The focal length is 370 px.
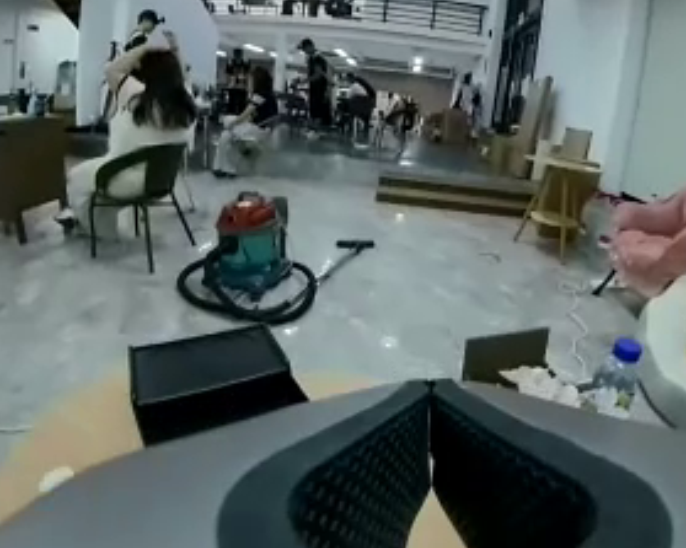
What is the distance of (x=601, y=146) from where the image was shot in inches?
102.94

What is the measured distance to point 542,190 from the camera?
98.49 inches

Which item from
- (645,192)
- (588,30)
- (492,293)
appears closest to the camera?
(492,293)

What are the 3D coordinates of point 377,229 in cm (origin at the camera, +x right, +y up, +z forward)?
(26.2, 34.0, 287.8)

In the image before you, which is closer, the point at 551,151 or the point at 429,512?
the point at 429,512

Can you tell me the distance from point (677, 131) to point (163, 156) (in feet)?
10.953

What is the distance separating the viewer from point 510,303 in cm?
190.0

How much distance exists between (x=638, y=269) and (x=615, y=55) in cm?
218.8

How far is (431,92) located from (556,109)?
274.0 centimetres

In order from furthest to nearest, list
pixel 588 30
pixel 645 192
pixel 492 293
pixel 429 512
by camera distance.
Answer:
pixel 588 30, pixel 645 192, pixel 492 293, pixel 429 512

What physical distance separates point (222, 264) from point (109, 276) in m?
0.635

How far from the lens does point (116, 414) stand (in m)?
0.586

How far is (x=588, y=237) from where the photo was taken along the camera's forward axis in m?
2.522

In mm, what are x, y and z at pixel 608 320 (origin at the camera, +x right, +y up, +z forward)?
(1402, -308, 1703)

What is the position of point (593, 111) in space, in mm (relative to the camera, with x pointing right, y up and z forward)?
(2309, 1468, 2715)

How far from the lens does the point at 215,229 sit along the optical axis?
2.614 m

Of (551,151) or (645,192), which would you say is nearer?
(645,192)

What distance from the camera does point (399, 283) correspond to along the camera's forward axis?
2.083 m

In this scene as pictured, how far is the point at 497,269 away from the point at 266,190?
7.869 ft

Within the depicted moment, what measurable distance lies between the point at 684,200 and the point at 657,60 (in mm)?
1446

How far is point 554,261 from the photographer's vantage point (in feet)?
7.962

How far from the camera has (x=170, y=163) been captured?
193.4cm

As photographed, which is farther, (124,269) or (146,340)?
(124,269)
